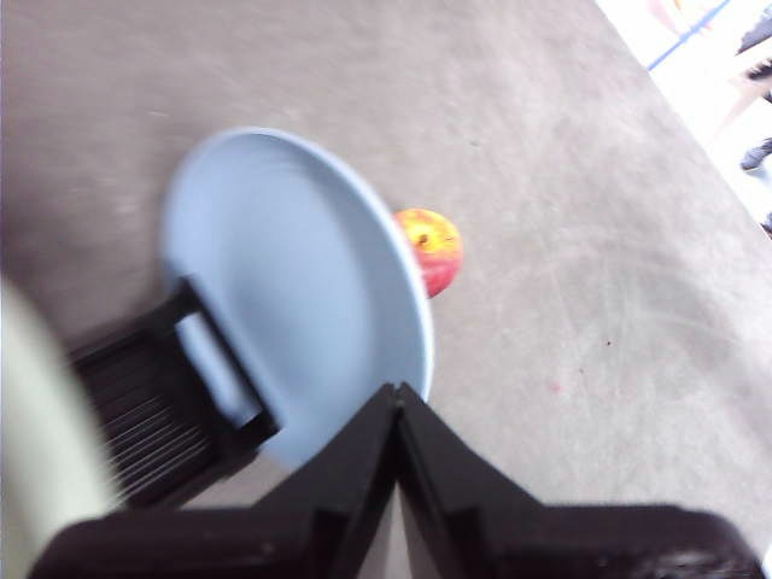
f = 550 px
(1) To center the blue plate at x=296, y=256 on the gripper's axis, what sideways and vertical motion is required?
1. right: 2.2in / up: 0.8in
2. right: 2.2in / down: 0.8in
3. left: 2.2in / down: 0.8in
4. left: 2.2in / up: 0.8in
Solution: 3
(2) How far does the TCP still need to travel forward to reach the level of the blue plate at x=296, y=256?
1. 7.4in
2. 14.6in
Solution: 1
